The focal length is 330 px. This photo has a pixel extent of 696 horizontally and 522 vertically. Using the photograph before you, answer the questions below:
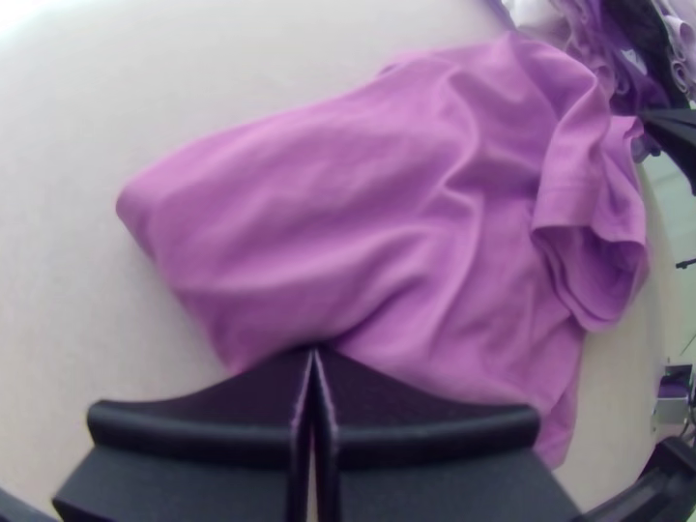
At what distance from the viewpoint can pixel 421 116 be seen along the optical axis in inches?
4.92

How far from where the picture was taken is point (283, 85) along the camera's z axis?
0.107 meters

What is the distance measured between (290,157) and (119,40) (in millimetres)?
89

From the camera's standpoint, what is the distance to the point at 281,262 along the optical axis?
0.096 m

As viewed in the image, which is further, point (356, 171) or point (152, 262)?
point (356, 171)

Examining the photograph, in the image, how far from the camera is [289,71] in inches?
4.28

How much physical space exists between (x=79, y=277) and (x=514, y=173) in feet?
0.570

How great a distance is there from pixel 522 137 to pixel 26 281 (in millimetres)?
214

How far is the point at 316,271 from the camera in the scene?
0.319 ft

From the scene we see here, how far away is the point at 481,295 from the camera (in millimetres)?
116

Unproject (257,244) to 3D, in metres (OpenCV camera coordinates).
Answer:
(-0.026, -0.005, 0.094)

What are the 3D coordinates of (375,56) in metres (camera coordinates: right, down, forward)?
(0.014, -0.088, 0.125)

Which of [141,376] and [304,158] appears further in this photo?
[304,158]

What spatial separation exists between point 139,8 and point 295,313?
142 mm

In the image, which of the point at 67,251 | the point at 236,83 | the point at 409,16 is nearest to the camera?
the point at 67,251

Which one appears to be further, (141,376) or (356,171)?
(356,171)

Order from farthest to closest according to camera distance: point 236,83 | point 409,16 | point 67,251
point 409,16 → point 236,83 → point 67,251

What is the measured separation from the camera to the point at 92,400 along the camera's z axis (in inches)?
2.75

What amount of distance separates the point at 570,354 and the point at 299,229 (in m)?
0.147

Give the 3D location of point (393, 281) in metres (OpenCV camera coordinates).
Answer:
(0.015, 0.007, 0.106)

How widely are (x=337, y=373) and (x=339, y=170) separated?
6.5cm

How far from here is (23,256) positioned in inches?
2.62

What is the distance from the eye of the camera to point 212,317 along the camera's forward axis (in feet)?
0.283
